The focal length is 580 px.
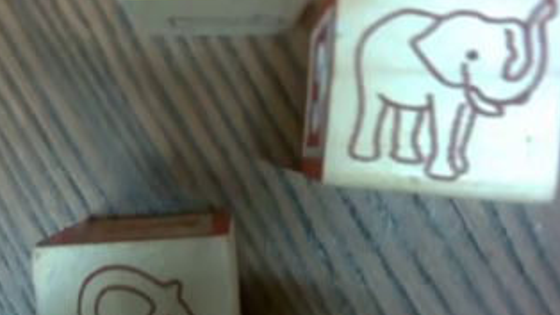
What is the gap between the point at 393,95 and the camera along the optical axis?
0.082m

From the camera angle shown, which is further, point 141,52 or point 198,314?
point 141,52

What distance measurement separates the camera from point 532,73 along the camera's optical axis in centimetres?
8.3

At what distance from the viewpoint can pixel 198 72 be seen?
0.110 metres

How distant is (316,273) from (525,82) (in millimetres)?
49

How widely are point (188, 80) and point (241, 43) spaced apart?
1.2cm

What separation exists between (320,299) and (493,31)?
56 mm

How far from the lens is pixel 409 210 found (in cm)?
11.3

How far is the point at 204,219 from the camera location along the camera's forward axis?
99mm

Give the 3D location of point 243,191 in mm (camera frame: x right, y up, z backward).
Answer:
(-7, -6, -111)

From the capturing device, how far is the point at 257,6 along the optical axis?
8.7 centimetres

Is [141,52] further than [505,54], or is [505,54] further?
[141,52]

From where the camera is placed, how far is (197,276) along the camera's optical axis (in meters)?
0.082

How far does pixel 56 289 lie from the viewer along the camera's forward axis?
80mm

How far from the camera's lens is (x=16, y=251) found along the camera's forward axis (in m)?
0.107

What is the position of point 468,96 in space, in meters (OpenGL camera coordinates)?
(0.024, 0.008, -0.082)

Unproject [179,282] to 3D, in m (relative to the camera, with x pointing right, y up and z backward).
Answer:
(-0.014, -0.018, -0.082)

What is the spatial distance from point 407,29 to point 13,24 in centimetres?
7.4

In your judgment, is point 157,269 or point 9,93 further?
point 9,93

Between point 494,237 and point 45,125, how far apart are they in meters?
0.086
